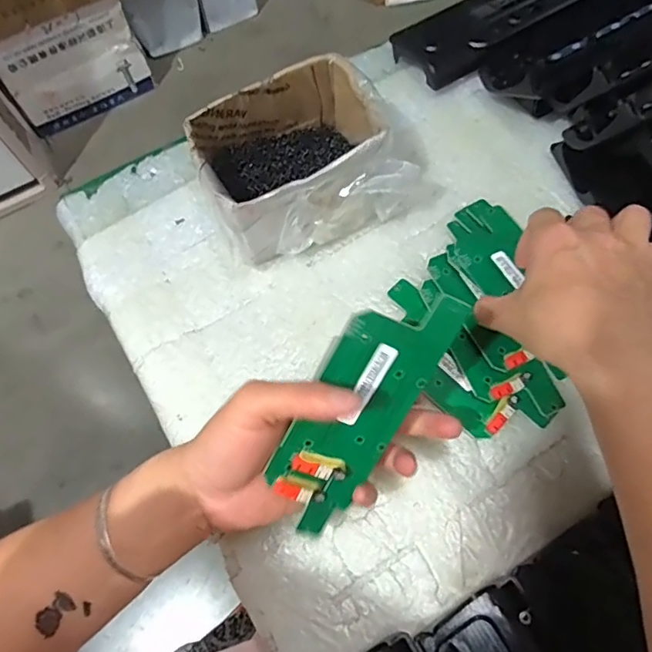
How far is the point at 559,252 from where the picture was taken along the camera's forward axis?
0.941 feet

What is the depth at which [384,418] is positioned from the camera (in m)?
0.287

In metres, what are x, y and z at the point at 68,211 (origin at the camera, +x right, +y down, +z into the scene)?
(-0.208, -0.092, 0.432)

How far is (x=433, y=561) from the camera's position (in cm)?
32.7

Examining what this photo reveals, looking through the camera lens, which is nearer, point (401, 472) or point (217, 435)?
point (217, 435)

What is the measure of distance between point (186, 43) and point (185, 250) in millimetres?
1430

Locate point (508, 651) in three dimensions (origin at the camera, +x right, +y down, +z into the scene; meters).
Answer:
(0.105, 0.187, 0.308)

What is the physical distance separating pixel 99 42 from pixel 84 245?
1194 mm

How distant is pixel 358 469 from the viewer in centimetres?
29.9

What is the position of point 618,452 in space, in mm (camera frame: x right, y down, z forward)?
(123, 53, 226)

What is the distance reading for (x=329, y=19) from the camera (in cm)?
155.5

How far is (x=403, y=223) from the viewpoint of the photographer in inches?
16.38

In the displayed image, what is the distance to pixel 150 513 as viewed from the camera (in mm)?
282

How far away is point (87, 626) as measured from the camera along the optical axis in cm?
29.8

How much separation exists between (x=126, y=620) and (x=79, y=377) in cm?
54.7

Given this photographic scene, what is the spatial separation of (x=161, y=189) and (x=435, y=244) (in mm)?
224

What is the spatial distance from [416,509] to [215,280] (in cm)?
21.5

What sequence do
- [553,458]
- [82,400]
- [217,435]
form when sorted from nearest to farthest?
[217,435], [553,458], [82,400]

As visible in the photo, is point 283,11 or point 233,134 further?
point 283,11

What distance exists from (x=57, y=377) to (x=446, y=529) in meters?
1.175

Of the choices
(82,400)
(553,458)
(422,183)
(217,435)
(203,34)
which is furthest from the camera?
(203,34)

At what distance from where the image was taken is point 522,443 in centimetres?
35.0

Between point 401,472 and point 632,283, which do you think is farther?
point 401,472
